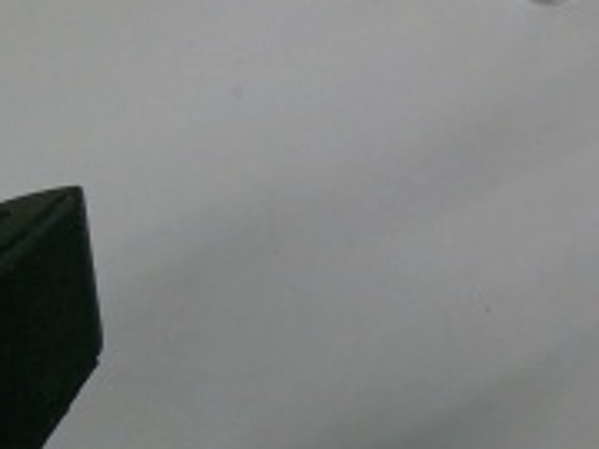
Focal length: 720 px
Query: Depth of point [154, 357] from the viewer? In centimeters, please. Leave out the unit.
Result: 15.3
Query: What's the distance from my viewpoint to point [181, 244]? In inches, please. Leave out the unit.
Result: 6.5
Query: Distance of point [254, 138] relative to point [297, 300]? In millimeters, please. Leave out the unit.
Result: 43
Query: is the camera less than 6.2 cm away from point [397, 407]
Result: nope
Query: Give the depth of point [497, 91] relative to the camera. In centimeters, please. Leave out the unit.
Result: 18.0
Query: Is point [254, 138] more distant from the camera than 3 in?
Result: yep
